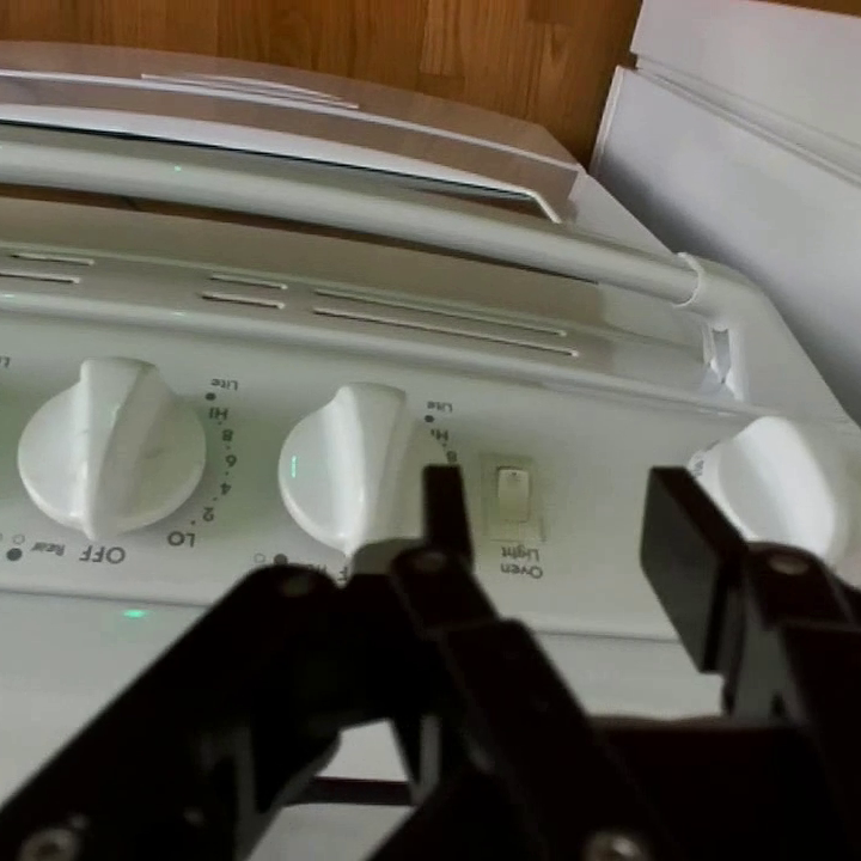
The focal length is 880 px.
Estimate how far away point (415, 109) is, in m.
0.856
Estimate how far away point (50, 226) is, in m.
0.382
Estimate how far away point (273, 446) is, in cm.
27.0
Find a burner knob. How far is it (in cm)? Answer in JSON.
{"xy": [361, 446], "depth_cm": 23.9}
